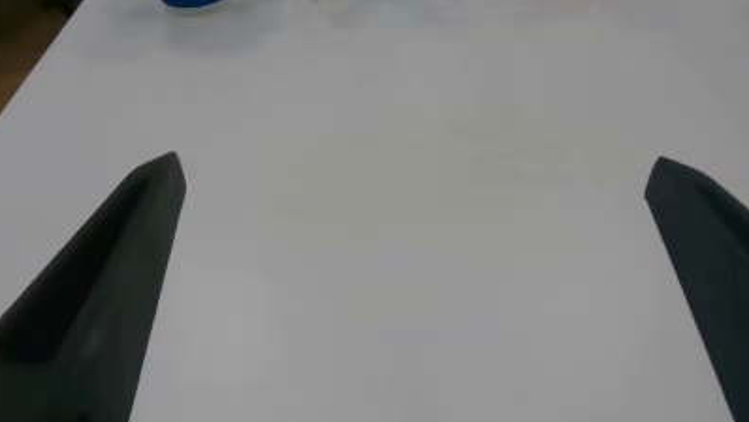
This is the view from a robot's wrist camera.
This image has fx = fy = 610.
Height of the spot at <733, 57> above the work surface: 0.0in
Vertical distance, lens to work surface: 8.8in
